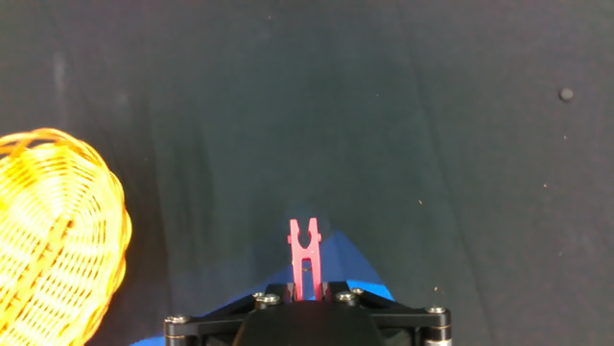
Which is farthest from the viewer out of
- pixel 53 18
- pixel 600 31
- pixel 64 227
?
pixel 53 18

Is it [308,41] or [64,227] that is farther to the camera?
[308,41]

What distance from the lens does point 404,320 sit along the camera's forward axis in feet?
0.421

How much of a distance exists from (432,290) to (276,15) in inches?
9.74

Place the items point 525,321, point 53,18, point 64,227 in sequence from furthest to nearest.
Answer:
point 53,18 → point 64,227 → point 525,321

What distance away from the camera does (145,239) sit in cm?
32.5

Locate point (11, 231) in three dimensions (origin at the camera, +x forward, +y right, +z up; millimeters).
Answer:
(321, -222, -39)

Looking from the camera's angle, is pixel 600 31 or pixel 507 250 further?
pixel 600 31

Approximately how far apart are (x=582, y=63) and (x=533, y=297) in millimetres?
183

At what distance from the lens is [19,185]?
0.319 metres

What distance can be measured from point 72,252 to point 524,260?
1.061 feet

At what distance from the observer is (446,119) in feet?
1.089

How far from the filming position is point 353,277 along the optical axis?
31.0 cm

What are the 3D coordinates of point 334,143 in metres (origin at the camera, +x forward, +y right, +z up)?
(0.333, 0.018, 0.027)

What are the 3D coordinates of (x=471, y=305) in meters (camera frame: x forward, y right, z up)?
(0.302, 0.111, -0.087)

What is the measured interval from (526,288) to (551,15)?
0.705 feet

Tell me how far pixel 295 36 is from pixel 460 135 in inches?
6.04

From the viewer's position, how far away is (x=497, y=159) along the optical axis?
323mm

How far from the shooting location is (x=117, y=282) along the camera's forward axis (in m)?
0.291

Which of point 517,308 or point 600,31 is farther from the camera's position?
point 600,31

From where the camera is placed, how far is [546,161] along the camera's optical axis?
320 mm

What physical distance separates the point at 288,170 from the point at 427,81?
0.129 metres

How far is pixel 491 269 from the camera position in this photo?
1.004 feet
